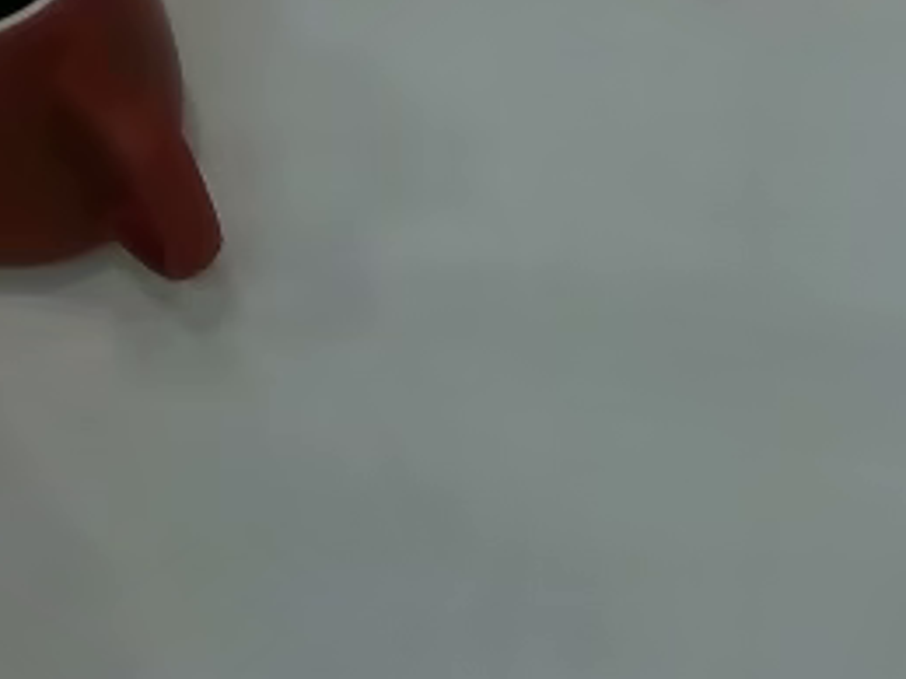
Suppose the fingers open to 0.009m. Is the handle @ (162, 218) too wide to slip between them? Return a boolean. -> true
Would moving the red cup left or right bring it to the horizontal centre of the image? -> right
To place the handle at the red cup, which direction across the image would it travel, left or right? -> left
